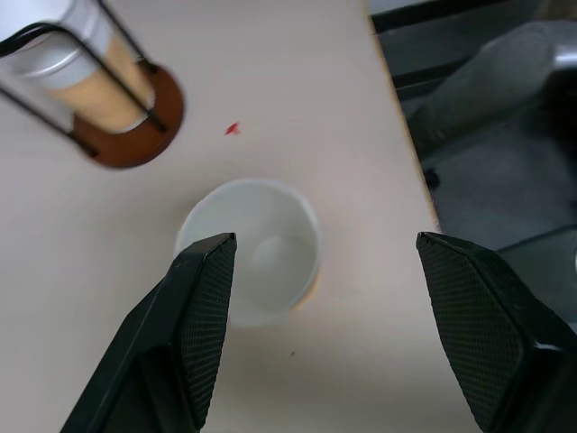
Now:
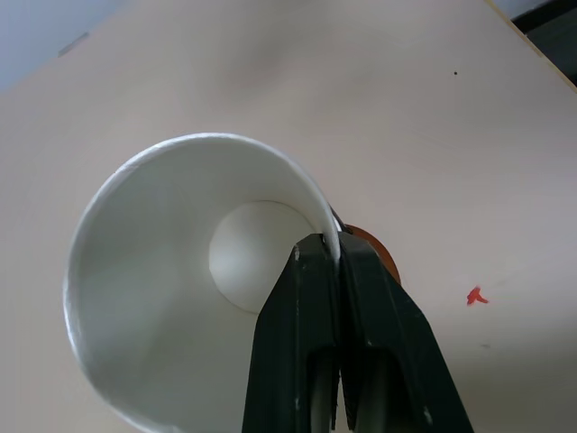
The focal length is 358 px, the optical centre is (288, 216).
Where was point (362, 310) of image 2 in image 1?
on the gripper
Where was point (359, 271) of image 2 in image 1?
on the gripper
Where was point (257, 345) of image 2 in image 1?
on the gripper
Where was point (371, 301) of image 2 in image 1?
on the gripper
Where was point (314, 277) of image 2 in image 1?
on the gripper
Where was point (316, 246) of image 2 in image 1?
on the gripper
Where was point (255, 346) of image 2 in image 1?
on the gripper
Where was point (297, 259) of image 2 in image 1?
on the gripper
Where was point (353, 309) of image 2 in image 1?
on the gripper
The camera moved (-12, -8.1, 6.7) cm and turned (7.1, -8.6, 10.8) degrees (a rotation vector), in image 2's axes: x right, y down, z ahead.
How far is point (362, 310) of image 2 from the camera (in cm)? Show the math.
Match in image 1: it moves with the camera, so can't triangulate
Estimated depth ≈ 6.3 cm
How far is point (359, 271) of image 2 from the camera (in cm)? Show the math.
Match in image 1: it moves with the camera, so can't triangulate
Estimated depth ≈ 7.0 cm
